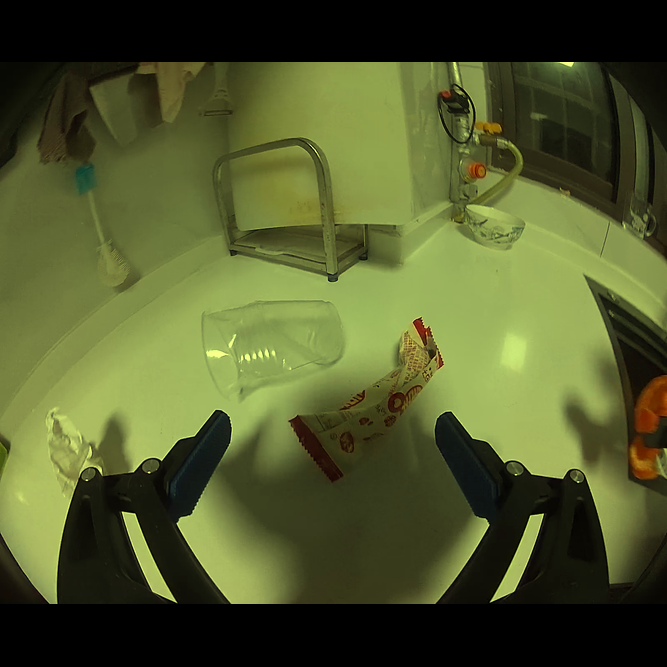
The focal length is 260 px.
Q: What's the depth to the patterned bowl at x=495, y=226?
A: It's roughly 325mm from the lens.
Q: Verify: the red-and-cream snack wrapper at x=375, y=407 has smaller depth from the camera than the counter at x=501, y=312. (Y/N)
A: Y
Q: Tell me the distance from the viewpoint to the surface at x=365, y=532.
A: Roughly 108mm.
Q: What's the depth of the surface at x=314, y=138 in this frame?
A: Approximately 205mm.
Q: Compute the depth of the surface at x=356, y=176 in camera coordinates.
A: Its depth is about 210mm.
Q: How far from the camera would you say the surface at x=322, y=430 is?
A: The depth is 124mm.
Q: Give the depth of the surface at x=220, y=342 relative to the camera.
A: It's about 148mm away.
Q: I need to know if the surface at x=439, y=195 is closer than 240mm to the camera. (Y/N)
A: N
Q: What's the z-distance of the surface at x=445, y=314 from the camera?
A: About 239mm.
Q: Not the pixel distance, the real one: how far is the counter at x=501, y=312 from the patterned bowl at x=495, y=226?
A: About 196mm apart.
